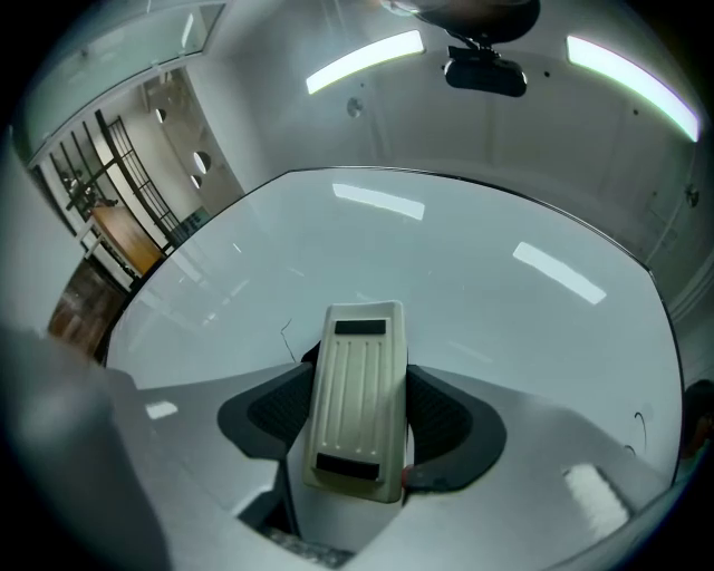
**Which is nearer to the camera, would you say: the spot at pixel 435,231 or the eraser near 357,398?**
the eraser near 357,398

